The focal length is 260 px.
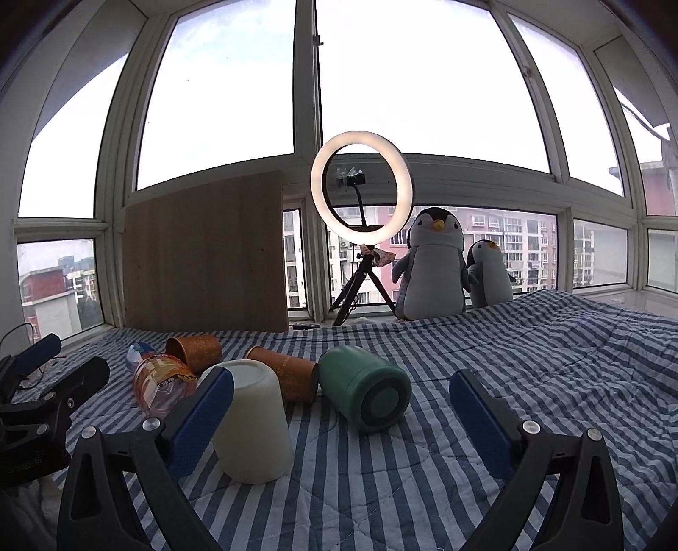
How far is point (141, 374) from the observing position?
0.729 feet

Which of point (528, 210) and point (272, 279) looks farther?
point (528, 210)

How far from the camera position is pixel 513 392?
0.265 meters

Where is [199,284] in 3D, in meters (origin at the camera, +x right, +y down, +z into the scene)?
(-0.368, -0.025, 0.614)

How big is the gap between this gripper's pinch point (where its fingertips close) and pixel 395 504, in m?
0.130

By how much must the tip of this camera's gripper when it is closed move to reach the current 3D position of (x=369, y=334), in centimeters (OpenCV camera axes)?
(5.9, 4.7, 40.9)

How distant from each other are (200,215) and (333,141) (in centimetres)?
39.5

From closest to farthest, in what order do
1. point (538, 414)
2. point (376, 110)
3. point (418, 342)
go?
point (538, 414) → point (418, 342) → point (376, 110)

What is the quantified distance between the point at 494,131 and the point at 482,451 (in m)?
0.980

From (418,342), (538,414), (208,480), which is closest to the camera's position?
(208,480)

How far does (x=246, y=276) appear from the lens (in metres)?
0.613

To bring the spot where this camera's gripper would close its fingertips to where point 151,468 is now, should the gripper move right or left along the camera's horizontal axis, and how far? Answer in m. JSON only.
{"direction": "left", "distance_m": 0.050}

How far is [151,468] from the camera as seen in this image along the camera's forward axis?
0.042 metres

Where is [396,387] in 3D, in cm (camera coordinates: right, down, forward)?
(5.7, 9.4, 24.8)

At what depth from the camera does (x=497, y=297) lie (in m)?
0.605

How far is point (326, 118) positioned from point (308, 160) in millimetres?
173

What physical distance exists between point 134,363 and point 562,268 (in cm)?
123.0

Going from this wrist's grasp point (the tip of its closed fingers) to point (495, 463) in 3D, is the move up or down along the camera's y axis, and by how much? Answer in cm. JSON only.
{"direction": "down", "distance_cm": 1.7}

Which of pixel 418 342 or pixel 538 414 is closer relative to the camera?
pixel 538 414

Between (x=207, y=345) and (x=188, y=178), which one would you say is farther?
(x=188, y=178)

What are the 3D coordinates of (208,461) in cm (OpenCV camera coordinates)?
(-12.8, 16.3, 19.1)

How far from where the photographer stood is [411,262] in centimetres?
63.7

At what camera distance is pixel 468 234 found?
0.712 meters

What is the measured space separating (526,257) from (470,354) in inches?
23.79

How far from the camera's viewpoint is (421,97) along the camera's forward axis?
636 millimetres

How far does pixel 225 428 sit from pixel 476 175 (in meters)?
0.796

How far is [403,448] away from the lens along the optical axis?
0.695 feet
